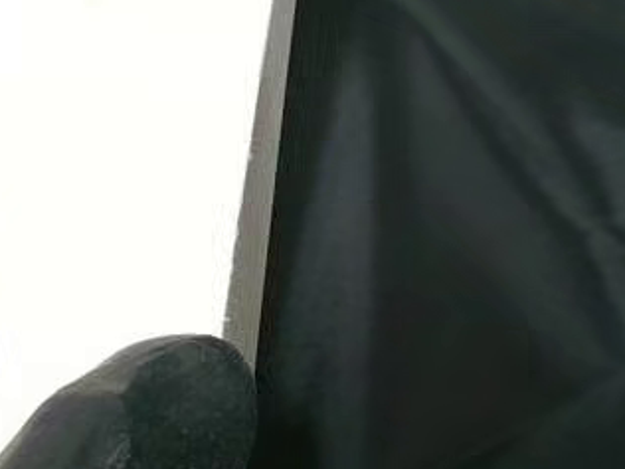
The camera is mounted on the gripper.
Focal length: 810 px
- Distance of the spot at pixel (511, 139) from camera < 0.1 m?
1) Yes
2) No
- 2)
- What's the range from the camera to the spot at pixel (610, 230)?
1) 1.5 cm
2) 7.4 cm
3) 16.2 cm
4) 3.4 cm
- 3)
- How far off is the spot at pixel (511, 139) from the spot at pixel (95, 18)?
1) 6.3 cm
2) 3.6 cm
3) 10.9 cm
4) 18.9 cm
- 3)
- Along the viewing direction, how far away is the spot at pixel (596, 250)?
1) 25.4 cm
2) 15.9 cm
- 2)
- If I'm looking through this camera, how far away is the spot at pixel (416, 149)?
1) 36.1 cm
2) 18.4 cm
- 2)
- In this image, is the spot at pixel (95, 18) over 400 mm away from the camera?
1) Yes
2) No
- 2)
